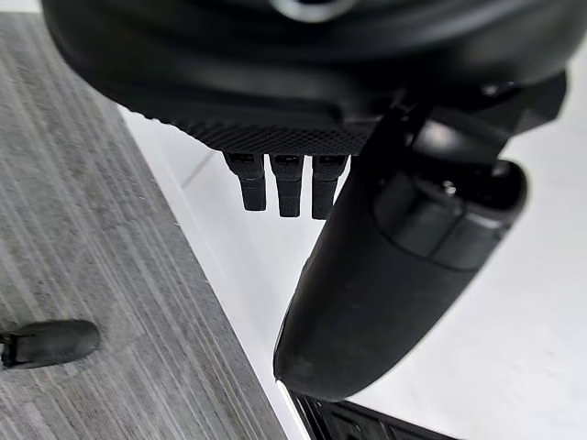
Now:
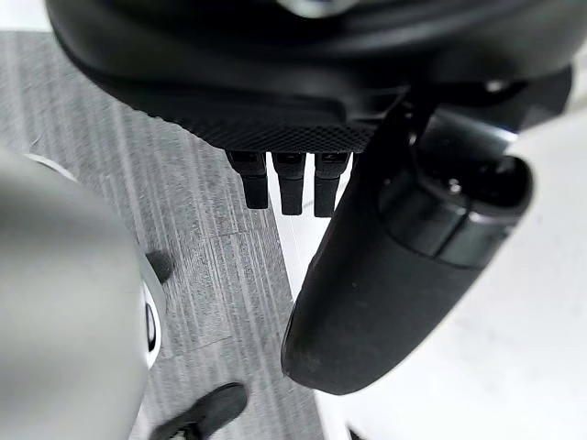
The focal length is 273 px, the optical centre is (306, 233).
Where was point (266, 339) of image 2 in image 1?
[187, 328]
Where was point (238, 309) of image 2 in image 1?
[146, 304]
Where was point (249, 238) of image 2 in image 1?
[140, 226]
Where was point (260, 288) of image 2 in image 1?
[167, 276]
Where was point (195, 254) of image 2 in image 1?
[76, 255]
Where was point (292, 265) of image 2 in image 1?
[197, 244]
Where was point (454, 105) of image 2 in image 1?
on the gripper
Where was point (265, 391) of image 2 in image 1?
[198, 377]
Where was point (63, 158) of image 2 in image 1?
out of view
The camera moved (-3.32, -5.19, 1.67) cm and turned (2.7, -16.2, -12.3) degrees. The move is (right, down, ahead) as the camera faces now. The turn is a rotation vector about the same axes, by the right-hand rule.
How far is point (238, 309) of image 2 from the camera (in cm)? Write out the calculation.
Same point in image 1: (146, 304)
Lens distortion: small
Without the rotation = (146, 304) rotated by (-2.7, 16.2, 12.3) degrees = (225, 284)
Parallax in y = 284 - 309 = -25 px
Pixels from centre = 284 - 233 = 51 px
Depth = (focal length × move down - pixels from centre × move ahead) / parallax = (273 × (-5.19) - 51 × 1.67) / (-25) = (-1416.87 - 85.17) / (-25) = -1502.04 / (-25) = 60.1 cm
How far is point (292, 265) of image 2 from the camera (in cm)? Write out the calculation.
Same point in image 1: (197, 244)
Lens distortion: small
Without the rotation = (197, 244) rotated by (-2.7, 16.2, 12.3) degrees = (278, 242)
Parallax in y = 242 - 265 = -23 px
Pixels from centre = 242 - 233 = 9 px
Depth = (focal length × move down - pixels from centre × move ahead) / parallax = (273 × (-5.19) - 9 × 1.67) / (-23) = (-1416.87 - 15.03) / (-23) = -1431.9 / (-23) = 62.3 cm
